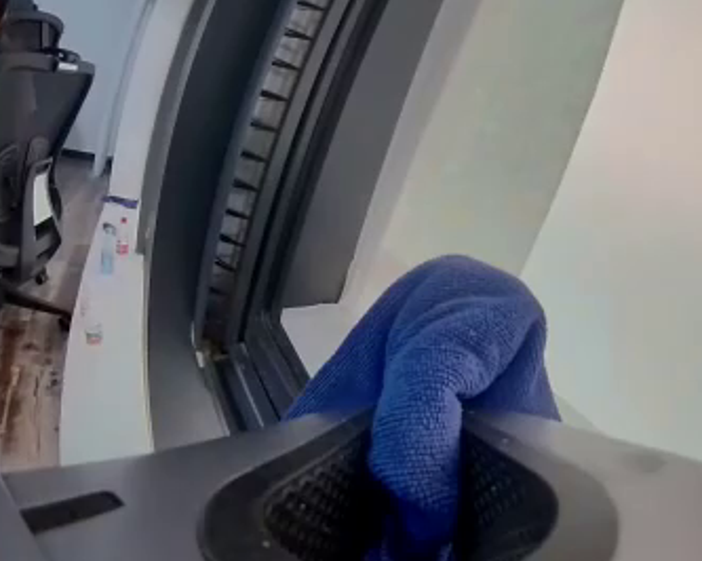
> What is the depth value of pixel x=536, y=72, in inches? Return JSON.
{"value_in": 4.1}
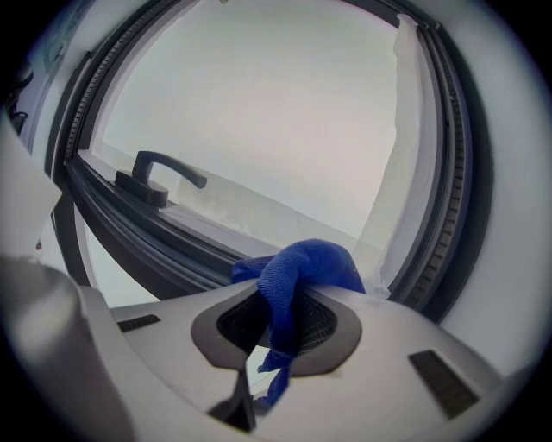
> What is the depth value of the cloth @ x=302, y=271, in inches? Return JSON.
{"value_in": 3.6}
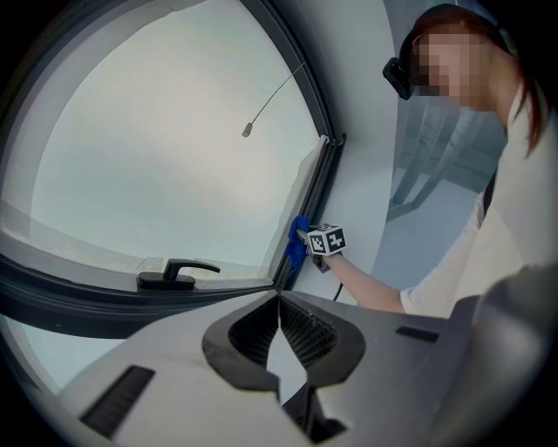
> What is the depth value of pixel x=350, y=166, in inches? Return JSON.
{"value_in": 21.5}
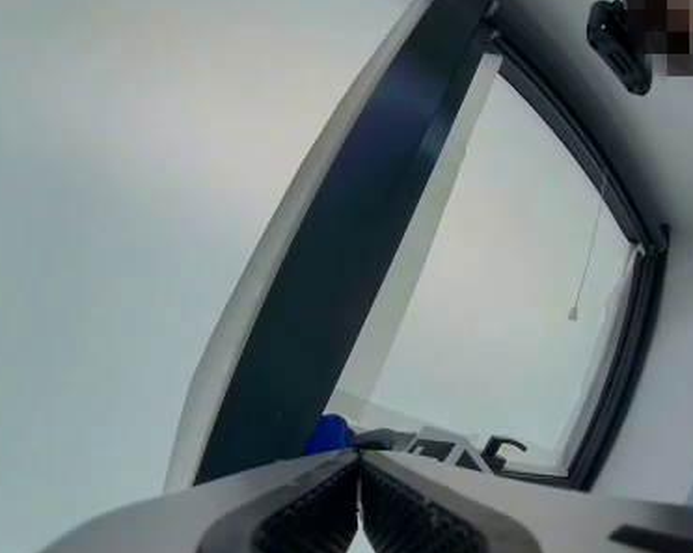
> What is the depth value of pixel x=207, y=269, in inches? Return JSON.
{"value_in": 12.4}
